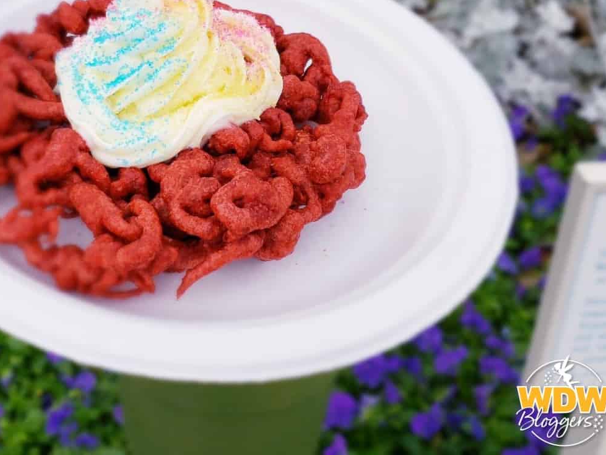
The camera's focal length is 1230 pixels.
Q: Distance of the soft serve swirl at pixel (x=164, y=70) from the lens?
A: 445 millimeters
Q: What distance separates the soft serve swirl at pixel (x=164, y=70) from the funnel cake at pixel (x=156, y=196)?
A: 46 millimeters
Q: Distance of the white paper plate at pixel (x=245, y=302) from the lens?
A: 442 millimeters
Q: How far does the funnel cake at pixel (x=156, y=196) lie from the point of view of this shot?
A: 449 millimeters
